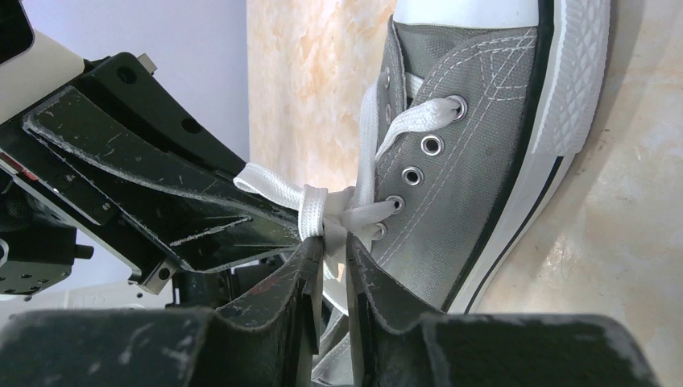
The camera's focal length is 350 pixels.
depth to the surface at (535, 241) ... 14.5 cm
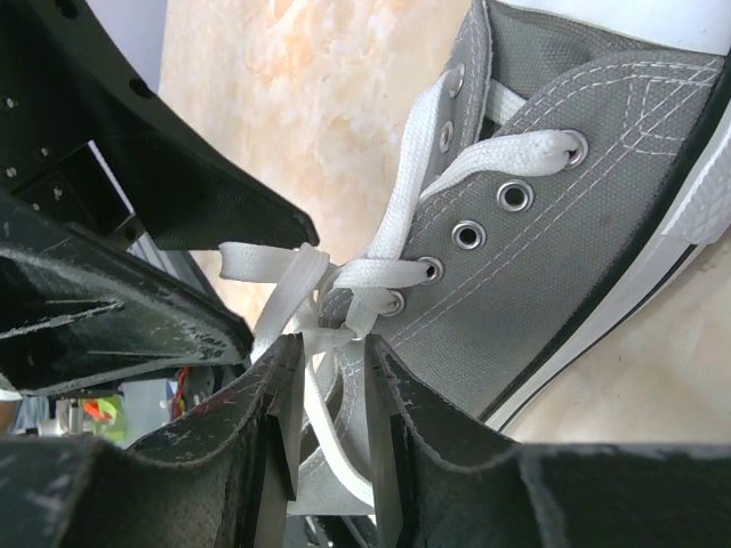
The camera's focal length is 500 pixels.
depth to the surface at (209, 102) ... 45.5 cm
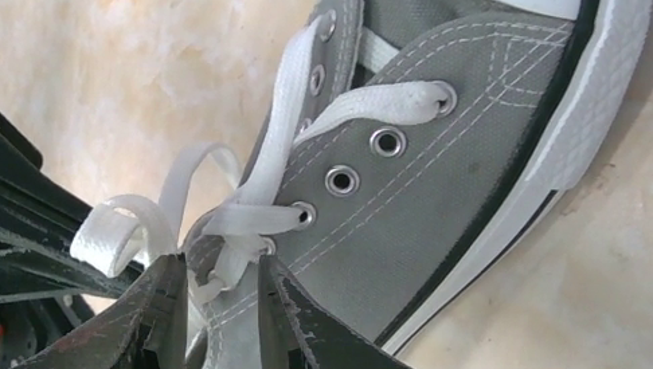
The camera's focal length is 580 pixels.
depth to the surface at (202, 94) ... 28.5 cm
